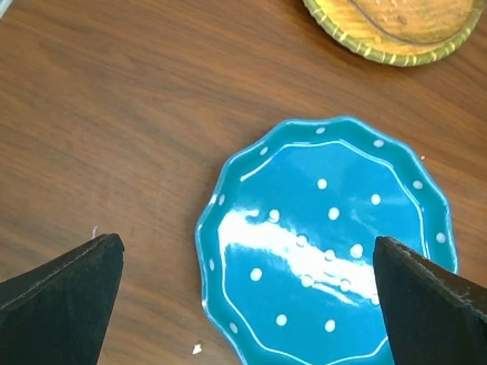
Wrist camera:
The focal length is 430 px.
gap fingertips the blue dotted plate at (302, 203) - 17.4 centimeters
